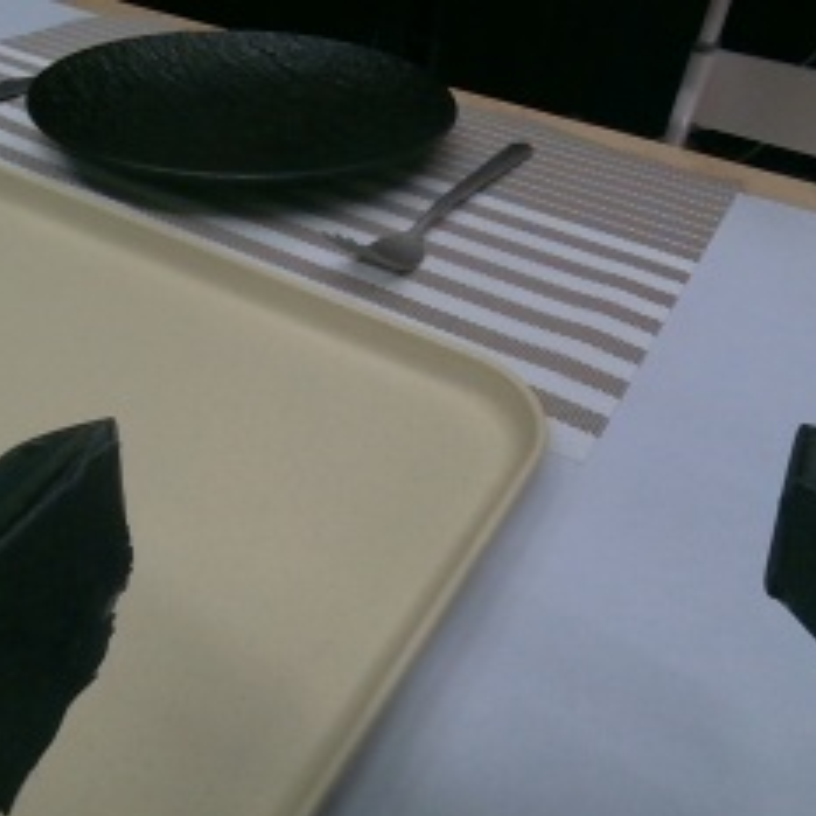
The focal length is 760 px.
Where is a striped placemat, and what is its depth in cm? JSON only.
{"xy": [548, 281], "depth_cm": 30.4}
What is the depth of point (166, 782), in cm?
14.8
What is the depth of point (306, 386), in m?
0.239
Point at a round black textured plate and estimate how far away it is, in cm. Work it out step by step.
Position in the image: (239, 106)
Edge pixels: (29, 106), (453, 106)
Apparent span = 453 - 29 = 424 px
Real span: about 20.2 cm
Depth = focal length * real span / apparent span = 760 * 20.2 / 424 = 36.2 cm
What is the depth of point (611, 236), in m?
0.337
